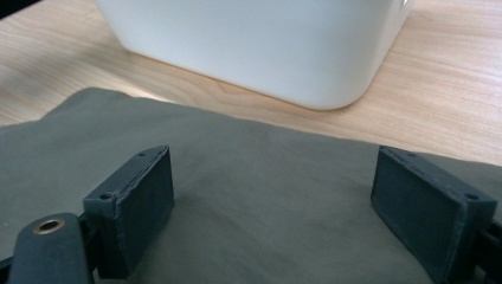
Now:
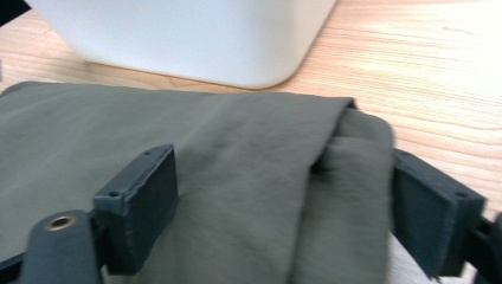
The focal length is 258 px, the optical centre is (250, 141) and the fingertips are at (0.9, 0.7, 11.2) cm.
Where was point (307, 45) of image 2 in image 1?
[376, 69]
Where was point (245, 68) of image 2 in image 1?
[307, 85]
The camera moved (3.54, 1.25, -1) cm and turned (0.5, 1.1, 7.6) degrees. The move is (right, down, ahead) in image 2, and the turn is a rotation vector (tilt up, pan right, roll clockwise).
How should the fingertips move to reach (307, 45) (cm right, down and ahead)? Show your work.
Match in image 1: (376, 69)
Lens distortion: small
Corrected for the turn = (376, 69) rotated by (-0.5, -1.1, -7.6) degrees = (359, 57)
Shift in x = 359 − 307 = 52 px
Pixels from centre = 359 − 250 = 109 px
Depth = (focal length × move right − pixels from centre × move ahead) ÷ shift = (258 × 3.54 − 109 × (-1)) ÷ 52 = (913.32 − (-109)) ÷ 52 = 1022.32 ÷ 52 = 19.7 cm
Right of the camera = (x − centre x) × depth ÷ focal length = (307 − 250) × 19.7 ÷ 258 = 4.4 cm
Down from the camera = (y − centre y) × depth ÷ focal length = (45 − 141) × 19.7 ÷ 258 = -7.3 cm
From the fingertips = (right, down, depth) − fingertips = (4.4, -7.3, 19.7) − (0.9, 0.7, 11.2) = (3.5, -8.0, 8.5) cm
Between the fingers? no
